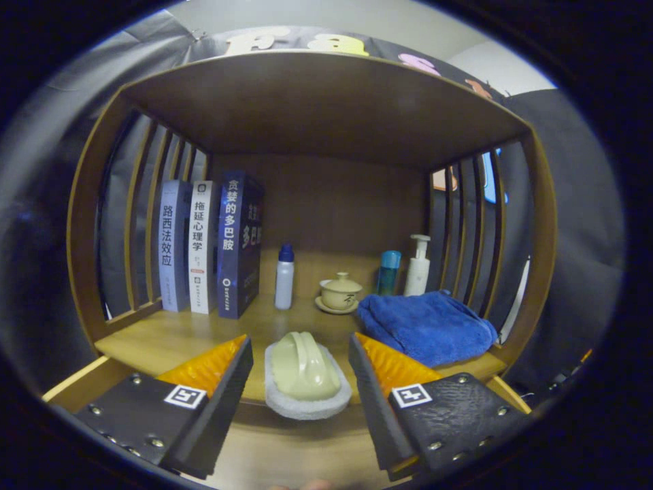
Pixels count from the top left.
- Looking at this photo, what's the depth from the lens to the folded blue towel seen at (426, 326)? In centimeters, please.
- 23.4 centimeters
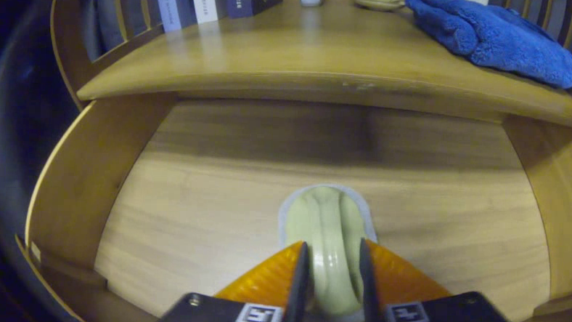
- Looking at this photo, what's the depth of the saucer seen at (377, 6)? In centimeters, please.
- 23.8 centimeters
